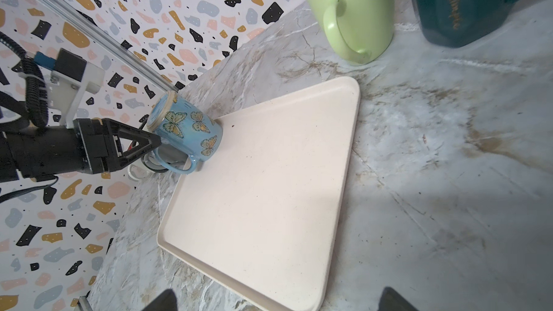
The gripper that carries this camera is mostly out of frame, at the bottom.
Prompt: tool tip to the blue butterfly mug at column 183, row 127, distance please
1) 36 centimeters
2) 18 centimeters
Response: 1)

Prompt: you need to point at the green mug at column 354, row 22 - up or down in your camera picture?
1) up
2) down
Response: 1)

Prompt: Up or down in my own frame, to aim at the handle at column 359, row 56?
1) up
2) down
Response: 1)

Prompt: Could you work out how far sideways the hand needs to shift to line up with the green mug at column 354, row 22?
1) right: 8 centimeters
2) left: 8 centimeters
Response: 1)

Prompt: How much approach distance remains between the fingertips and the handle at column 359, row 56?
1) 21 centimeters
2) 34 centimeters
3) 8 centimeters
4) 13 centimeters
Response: 1)

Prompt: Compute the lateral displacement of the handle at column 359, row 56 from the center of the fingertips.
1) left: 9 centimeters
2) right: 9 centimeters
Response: 2)

